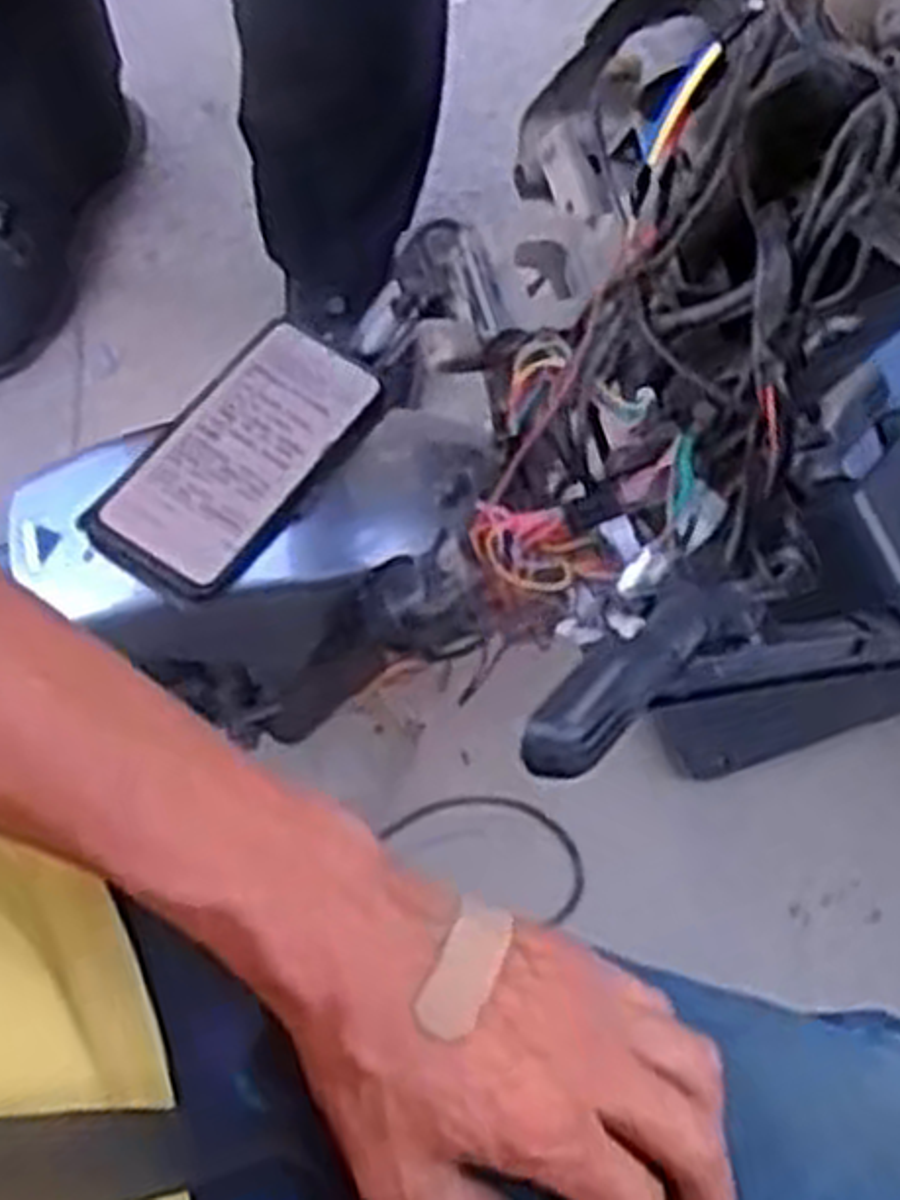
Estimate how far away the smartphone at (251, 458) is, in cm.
83.6
